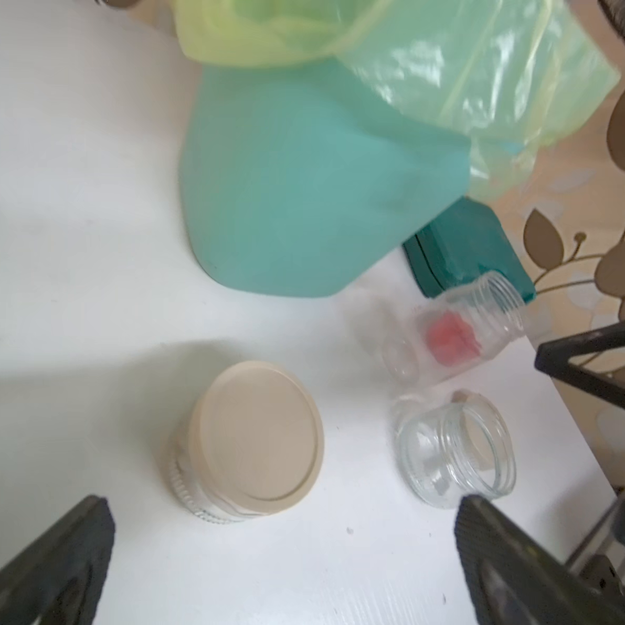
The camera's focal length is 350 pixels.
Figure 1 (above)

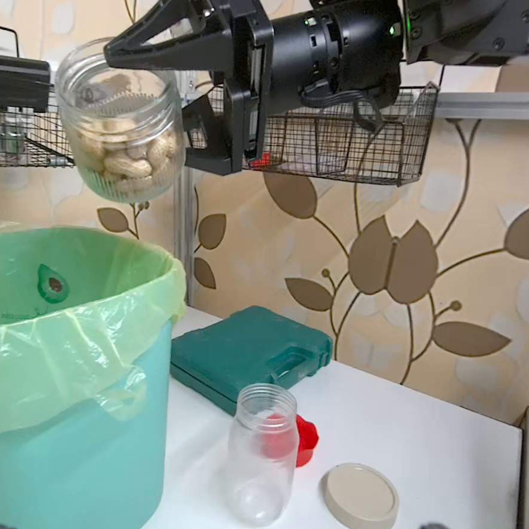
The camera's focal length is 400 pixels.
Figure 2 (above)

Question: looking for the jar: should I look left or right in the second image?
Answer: Left.

